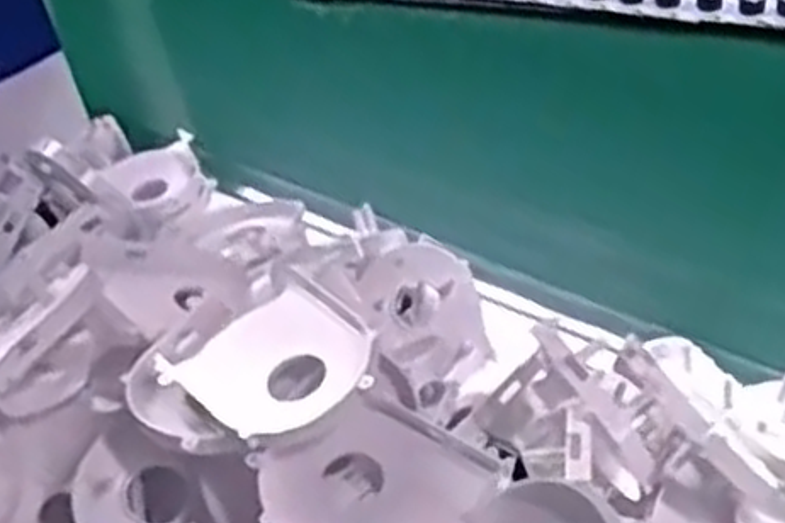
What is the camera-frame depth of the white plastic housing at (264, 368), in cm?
46.4
